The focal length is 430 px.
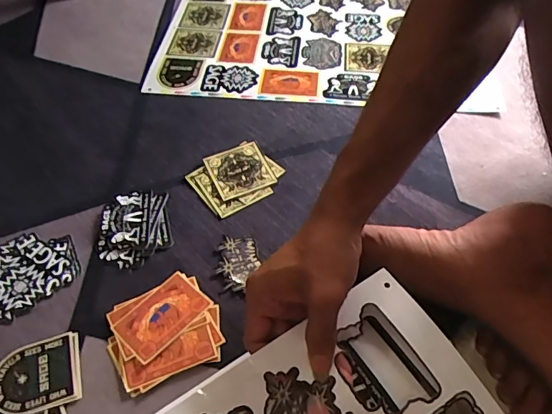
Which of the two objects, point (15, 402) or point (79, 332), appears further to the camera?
point (79, 332)

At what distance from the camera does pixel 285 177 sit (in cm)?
50.2

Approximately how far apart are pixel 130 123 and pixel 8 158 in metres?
0.15

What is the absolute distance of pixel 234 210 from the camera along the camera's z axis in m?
0.48

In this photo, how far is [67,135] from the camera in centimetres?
54.1

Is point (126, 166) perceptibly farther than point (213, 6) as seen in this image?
No

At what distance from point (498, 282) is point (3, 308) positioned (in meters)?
0.43

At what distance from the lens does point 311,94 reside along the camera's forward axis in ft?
1.92

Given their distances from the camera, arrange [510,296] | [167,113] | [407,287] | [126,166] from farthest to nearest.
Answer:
[167,113] > [126,166] > [407,287] > [510,296]

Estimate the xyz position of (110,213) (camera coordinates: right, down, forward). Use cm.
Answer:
(-17.9, 0.7, 46.9)

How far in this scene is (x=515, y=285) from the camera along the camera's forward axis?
1.071ft

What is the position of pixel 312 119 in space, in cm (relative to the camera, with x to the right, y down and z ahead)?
(4.7, -11.1, 55.4)

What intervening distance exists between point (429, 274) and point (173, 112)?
0.39 m

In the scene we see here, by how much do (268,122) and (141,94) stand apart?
0.18 meters

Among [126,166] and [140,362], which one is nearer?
[140,362]

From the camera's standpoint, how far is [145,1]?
0.76m

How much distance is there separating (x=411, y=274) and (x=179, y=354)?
0.21 metres

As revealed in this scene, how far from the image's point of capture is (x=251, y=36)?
67.1 centimetres

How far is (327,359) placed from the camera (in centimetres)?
31.6

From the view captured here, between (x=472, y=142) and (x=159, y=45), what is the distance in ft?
1.50

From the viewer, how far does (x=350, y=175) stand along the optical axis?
0.32 metres

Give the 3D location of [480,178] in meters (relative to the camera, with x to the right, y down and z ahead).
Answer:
(0.234, -0.032, 0.497)

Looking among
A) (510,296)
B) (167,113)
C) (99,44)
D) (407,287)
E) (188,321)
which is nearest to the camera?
(510,296)
